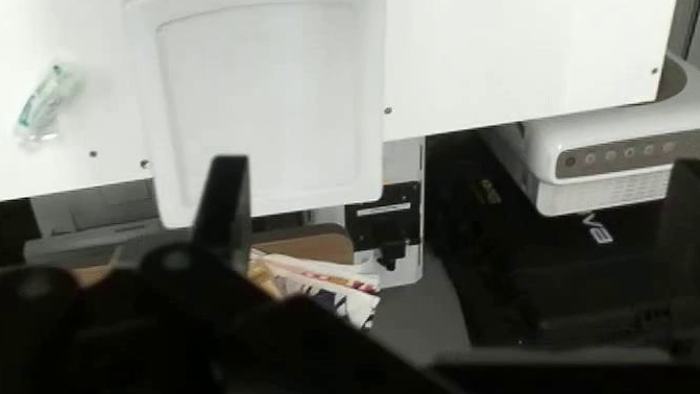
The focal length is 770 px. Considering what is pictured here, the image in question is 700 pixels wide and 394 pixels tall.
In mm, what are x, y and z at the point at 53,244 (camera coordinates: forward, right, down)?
(1338, -522, 83)

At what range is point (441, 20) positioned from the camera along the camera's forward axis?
0.732m

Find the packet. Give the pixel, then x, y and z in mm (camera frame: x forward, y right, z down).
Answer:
[47, 102], at (684, -276, -86)

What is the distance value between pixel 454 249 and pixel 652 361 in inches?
59.59

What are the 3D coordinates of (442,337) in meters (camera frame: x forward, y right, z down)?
(1.635, 0.193, 0.291)

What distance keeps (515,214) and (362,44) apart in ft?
3.254

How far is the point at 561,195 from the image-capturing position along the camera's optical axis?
132.0 centimetres

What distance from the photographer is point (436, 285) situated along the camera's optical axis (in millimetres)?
1716

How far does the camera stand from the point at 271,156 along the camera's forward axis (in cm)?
55.2

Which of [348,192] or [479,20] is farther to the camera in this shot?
[479,20]

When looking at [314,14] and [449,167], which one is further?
[449,167]

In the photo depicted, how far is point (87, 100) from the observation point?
694mm

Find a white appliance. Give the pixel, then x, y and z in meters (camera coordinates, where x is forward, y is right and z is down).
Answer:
(642, 126), at (1.246, 0.469, -0.115)

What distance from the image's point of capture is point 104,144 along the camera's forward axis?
0.722 metres

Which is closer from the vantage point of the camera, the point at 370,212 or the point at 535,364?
the point at 535,364

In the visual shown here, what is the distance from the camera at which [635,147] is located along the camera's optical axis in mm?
1254

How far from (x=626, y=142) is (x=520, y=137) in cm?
17.4

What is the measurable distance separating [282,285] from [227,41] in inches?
17.20

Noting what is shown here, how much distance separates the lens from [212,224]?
127 mm
